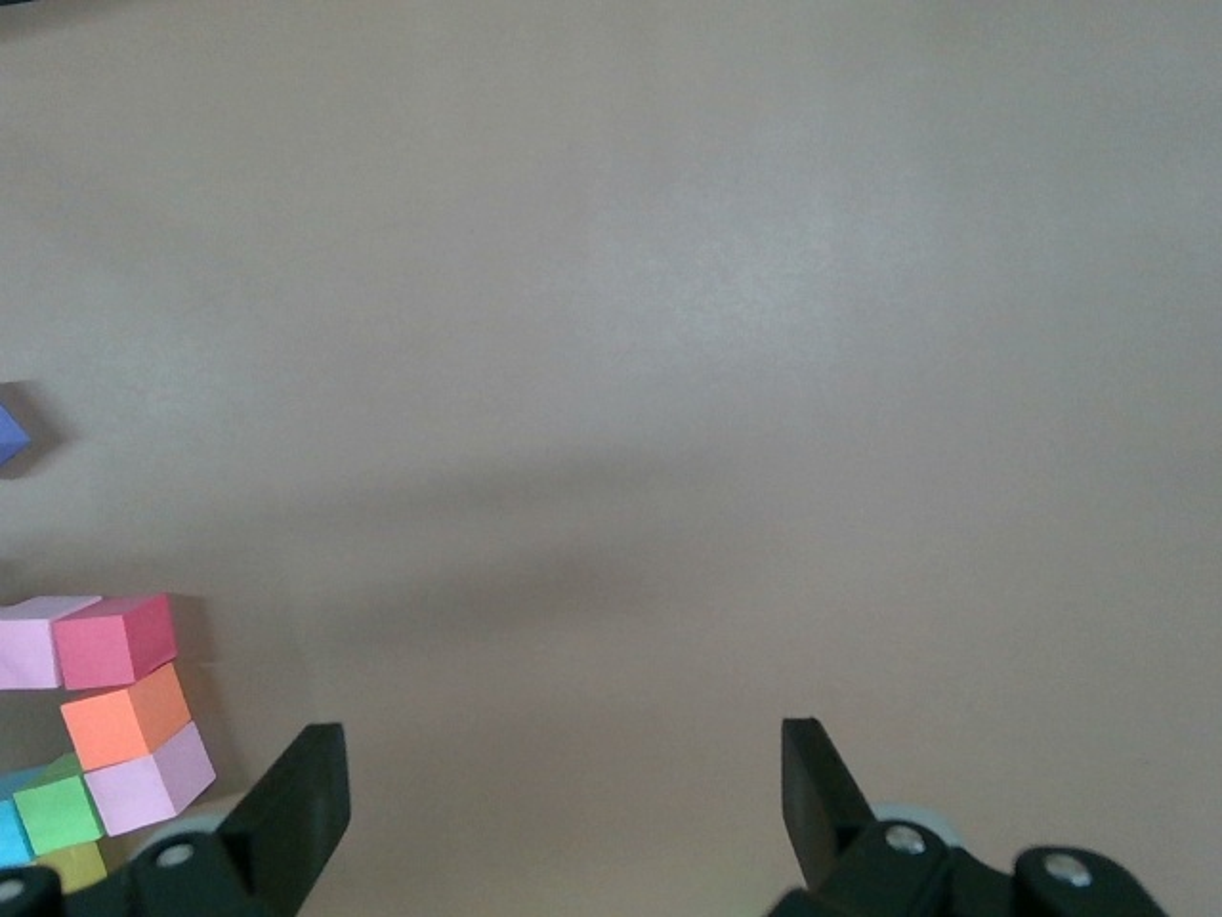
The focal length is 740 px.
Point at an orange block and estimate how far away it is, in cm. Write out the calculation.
Location: (117, 726)
Opposite edges: (117, 689), (142, 755)
Apparent size = √((142 − 117)² + (755 − 689)²) = 71 px
Real size ≈ 6.0 cm
Depth = focal length × real size / apparent size = 740 × 6.0 / 71 = 62.5 cm
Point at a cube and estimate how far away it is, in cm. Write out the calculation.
Location: (107, 644)
Opposite edges: (108, 601), (121, 684)
Apparent size = √((121 − 108)² + (684 − 601)²) = 84 px
Real size ≈ 7.1 cm
Depth = focal length × real size / apparent size = 740 × 7.1 / 84 = 62.5 cm
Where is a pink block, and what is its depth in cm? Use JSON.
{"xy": [31, 616], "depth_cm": 61.2}
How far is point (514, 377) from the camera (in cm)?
62.1
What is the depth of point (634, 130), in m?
0.591
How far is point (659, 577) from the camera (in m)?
0.639
